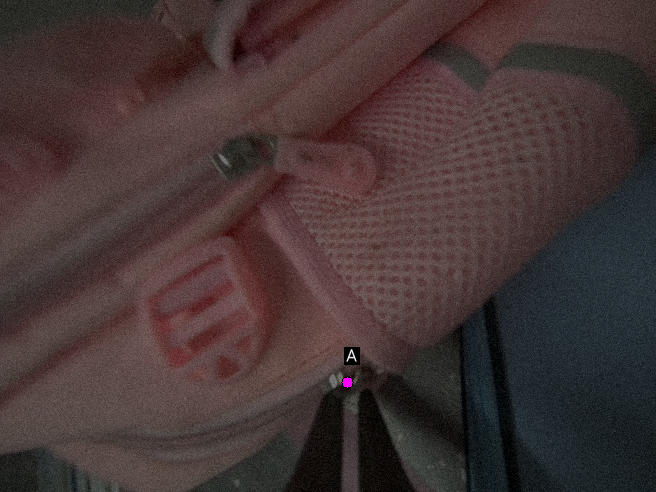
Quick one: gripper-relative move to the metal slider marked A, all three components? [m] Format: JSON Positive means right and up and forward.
{"right_m": -0.001, "up_m": 0.012, "forward_m": -0.003}
